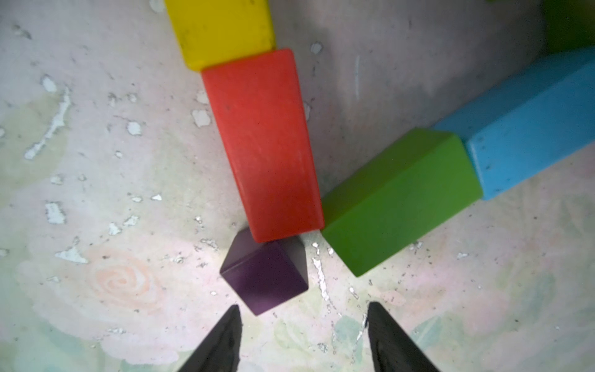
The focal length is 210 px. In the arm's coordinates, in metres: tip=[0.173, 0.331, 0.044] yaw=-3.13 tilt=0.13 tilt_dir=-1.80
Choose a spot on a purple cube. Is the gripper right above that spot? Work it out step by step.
Purple cube: pixel (267, 274)
Where the gripper would land: (298, 263)
Error right in the image: about -0.014 m
Error up in the image: about 0.017 m (as if seen from straight overhead; perspective puts the point's pixel below the landing spot)
Image right, in the arm's axes = (cos(yaw), sin(yaw)) = (cos(-3.13), sin(-3.13)) = (-1.000, -0.012)
Image up, in the arm's axes = (-sin(yaw), cos(yaw)) = (0.012, -1.000)
Move = error right * image right + error up * image up = -0.014 * (-1.000, -0.012) + 0.017 * (0.012, -1.000) = (0.014, -0.017) m
New position = tip + move = (0.173, 0.331) + (0.014, -0.017) = (0.187, 0.314) m
Length of the move = sqrt(0.014^2 + (-0.017)^2) = 0.022 m
Lined up (within 0.02 m)? 0.022 >= 0.02, so no
